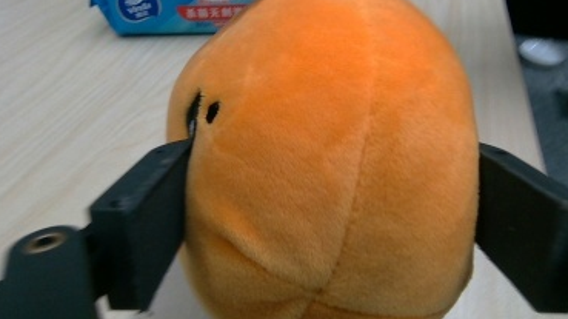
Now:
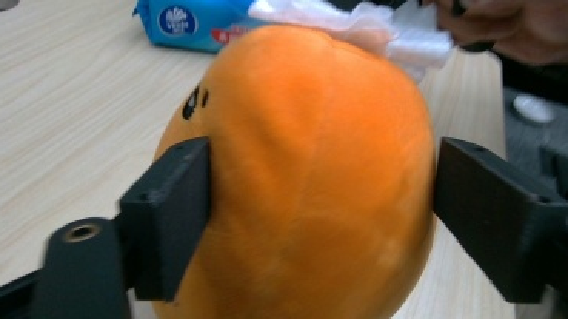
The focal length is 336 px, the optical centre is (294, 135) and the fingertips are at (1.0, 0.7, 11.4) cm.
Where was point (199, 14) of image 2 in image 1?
out of view
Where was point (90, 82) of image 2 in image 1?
[54, 85]
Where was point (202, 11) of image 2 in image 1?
out of view
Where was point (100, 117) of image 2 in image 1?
[68, 119]
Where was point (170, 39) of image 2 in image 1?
[135, 26]
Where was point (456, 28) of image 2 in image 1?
out of view
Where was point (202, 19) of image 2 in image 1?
out of view
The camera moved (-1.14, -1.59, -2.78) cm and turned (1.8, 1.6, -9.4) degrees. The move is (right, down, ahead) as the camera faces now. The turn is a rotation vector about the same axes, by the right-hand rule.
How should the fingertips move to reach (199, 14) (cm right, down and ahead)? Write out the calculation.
In image 1: out of view, so can't triangulate
Depth ≈ 29.4 cm
Right of the camera = (x − centre x) × depth / focal length = (199 − 294) × 29.4 / 336 = -8.3 cm
Down from the camera = (y − centre y) × depth / focal length = (14 − 135) × 29.4 / 336 = -10.6 cm
Offset = (right, down, depth) − fingertips = (-8.3, -10.6, 29.4) − (1.0, 0.7, 11.4) = (-9.3, -11.3, 18.0) cm
Between the fingers? no
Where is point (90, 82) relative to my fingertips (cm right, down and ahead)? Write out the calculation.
In image 1: (54, 85)
Lens distortion: small
With the camera's turn undone = (54, 85) rotated by (-1.8, -1.6, 9.4) degrees = (52, 55)
Parallax in x = 52 − 90 = -38 px
Pixels from centre = 52 − 294 = -242 px
Depth = (focal length × move right − pixels from centre × move ahead) / parallax = (336 × (-1.14) − (-242) × (-2.78)) / (-38) = (-383.04 − 672.76) / (-38) = -1055.8 / (-38) = 27.8 cm
Right of the camera ≈ -17.0 cm
Down from the camera ≈ -4.5 cm
Offset = (right, down, depth) − fingertips = (-17.0, -4.5, 27.8) − (1.0, 0.7, 11.4) = (-18.0, -5.2, 16.4) cm
Between the fingers? no
